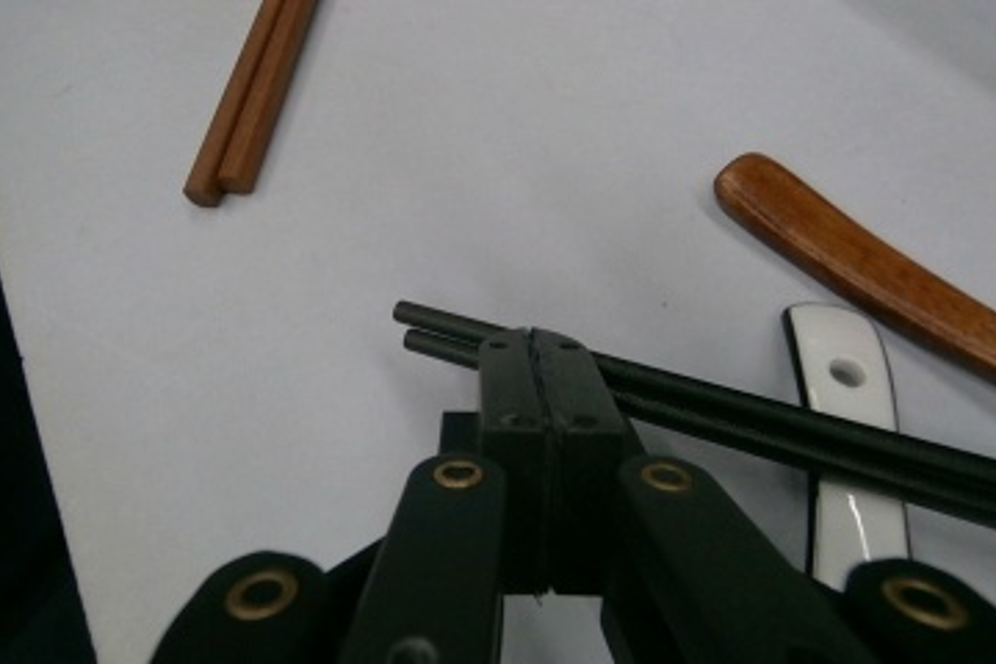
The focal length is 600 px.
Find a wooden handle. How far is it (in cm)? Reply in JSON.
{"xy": [770, 200], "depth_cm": 13.1}
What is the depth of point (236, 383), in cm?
13.2
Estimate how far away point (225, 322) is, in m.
0.139
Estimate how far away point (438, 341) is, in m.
0.118
